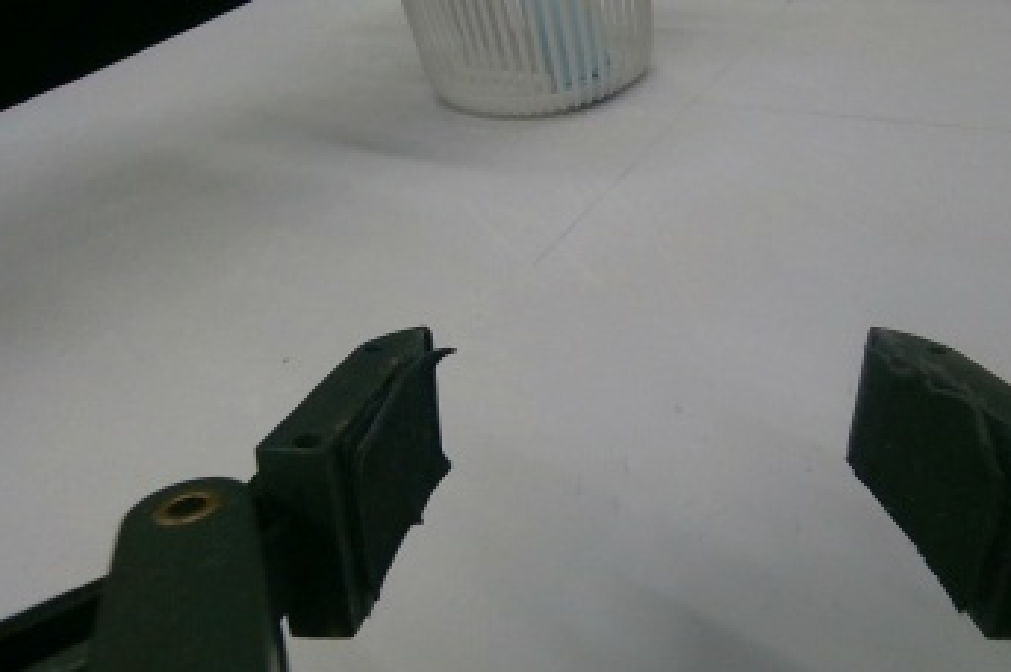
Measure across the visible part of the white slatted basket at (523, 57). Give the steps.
Physical size ~ 11.4 cm
Opposite edges: (422, 57), (646, 57)
Size in the image = 646 - 422 = 224 px
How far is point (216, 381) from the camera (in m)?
0.211
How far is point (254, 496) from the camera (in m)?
0.068
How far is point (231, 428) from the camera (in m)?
0.194
